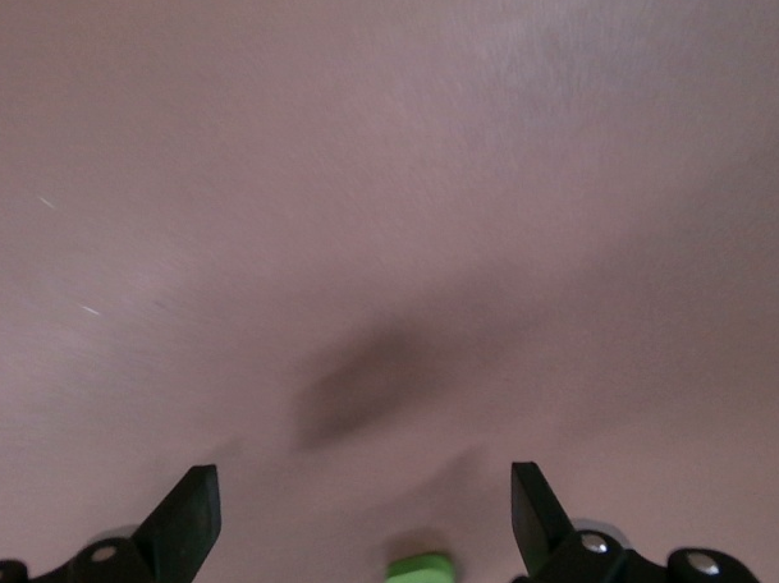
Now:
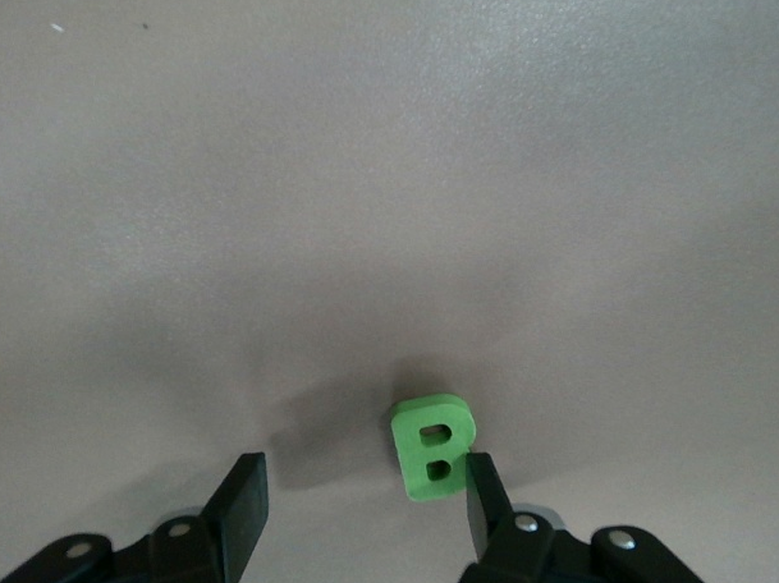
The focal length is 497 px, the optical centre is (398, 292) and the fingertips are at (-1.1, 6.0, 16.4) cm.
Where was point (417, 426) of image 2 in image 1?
out of view
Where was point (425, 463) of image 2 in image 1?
out of view
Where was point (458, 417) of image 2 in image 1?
[440, 579]
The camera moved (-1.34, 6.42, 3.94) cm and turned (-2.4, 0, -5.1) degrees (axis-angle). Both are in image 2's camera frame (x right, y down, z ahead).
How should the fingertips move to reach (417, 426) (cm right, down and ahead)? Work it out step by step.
In image 1: out of view, so can't triangulate
Estimated depth ≈ 15.1 cm
Right of the camera = (x − centre x) × depth ÷ focal length = (417 − 398) × 15.1 ÷ 497 = 0.6 cm
Down from the camera = (y − centre y) × depth ÷ focal length = (426 − 292) × 15.1 ÷ 497 = 4.1 cm
Offset = (right, down, depth) − fingertips = (0.6, 4.1, 15.1) − (-1.1, 6.0, 16.4) = (1.7, -1.9, -1.3) cm
Between the fingers? no
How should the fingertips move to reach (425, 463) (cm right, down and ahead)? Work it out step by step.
In image 1: out of view, so can't triangulate
Estimated depth ≈ 15.3 cm
Right of the camera = (x − centre x) × depth ÷ focal length = (425 − 398) × 15.3 ÷ 497 = 0.8 cm
Down from the camera = (y − centre y) × depth ÷ focal length = (463 − 292) × 15.3 ÷ 497 = 5.3 cm
Offset = (right, down, depth) − fingertips = (0.8, 5.3, 15.3) − (-1.1, 6.0, 16.4) = (1.9, -0.7, -1.1) cm
Between the fingers? yes
